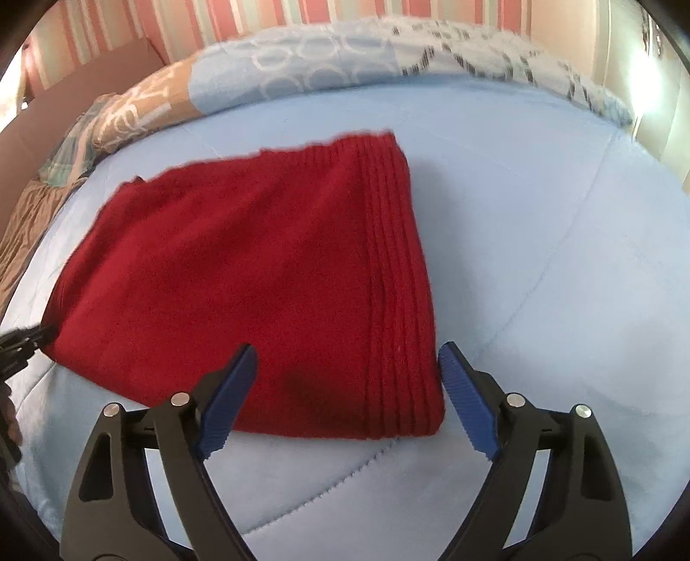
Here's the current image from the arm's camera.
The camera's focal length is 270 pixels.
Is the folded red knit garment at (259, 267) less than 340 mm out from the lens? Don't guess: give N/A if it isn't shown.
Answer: Yes.
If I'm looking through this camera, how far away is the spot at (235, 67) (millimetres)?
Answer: 441 mm.
